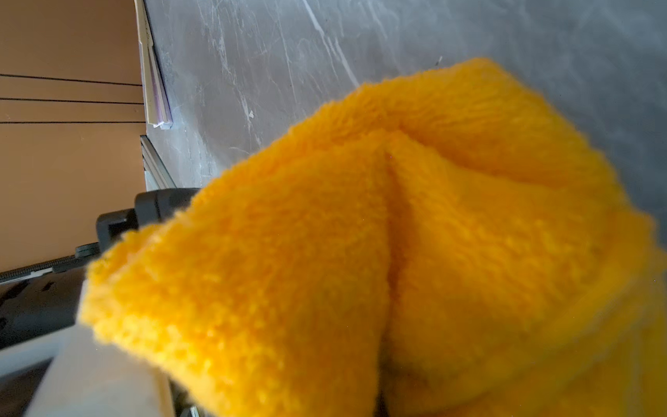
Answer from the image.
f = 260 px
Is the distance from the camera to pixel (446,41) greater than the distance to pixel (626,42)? Yes.
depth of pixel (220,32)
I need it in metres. 0.221
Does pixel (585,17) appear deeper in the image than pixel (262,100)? No.
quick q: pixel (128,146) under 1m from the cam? Yes.
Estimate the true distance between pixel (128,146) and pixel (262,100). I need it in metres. 0.552
